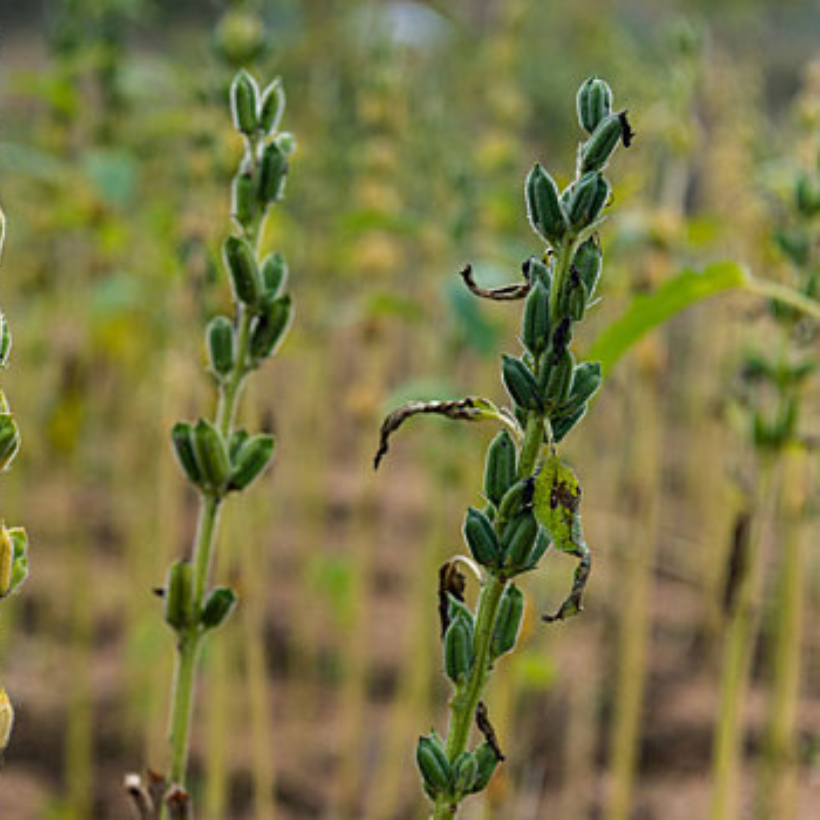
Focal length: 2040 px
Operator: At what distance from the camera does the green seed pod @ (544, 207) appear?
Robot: 24.0 inches
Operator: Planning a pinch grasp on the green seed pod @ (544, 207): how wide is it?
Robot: 0.4 inches
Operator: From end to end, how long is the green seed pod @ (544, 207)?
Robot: 0.9 inches
